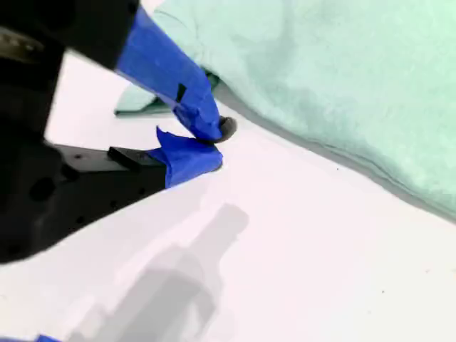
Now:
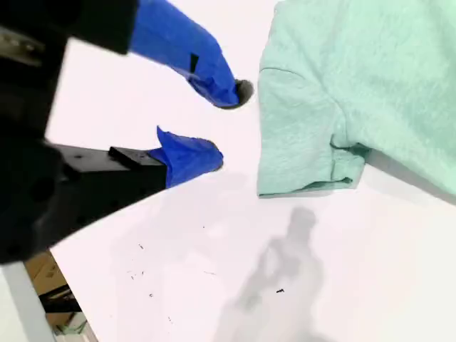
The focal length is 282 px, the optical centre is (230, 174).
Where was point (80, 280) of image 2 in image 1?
out of view
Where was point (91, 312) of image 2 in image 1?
out of view
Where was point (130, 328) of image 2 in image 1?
out of view
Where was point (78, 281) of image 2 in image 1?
out of view
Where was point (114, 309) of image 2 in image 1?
out of view
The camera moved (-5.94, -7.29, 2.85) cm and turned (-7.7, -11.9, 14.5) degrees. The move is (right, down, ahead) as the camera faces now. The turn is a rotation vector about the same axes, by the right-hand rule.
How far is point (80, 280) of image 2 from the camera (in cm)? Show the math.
Match in image 1: out of view, so can't triangulate
Depth by eye: about 27.7 cm
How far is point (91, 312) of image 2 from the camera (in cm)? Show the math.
Match in image 1: out of view, so can't triangulate
Depth by eye: about 26.1 cm
